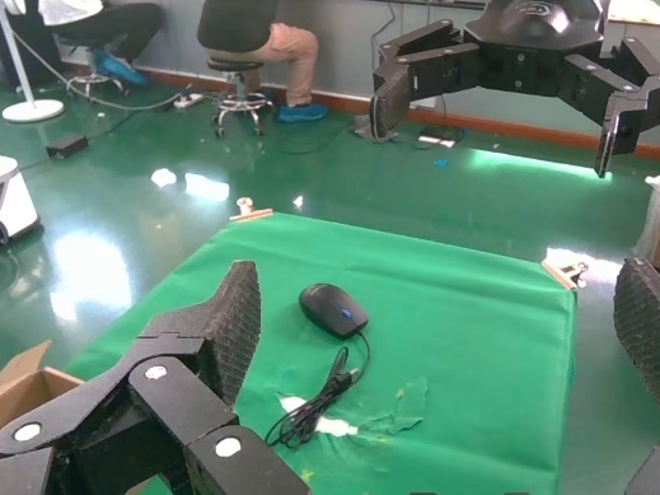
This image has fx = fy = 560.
Question: From the camera's point of view, is the spot at (56, 132) or the spot at (350, 442) farther away?
Answer: The spot at (56, 132).

Question: how far away is the spot at (628, 228) from the camera in this shot
Answer: 2.30 m.

Question: The spot at (176, 135) — depth?
Answer: 3.41 m.

Question: Estimate the distance between the camera and the spot at (37, 79).
Answer: 4.19 m.

Question: Tell me how far into the scene the spot at (346, 484) sits, measured from the camera.
Answer: 0.57 m.

Question: Guess how far the spot at (510, 428) is from the lens.
Answer: 0.61 m.

Question: Between the spot at (350, 442) and the spot at (56, 132), what's the distance?
Answer: 3.46 m.

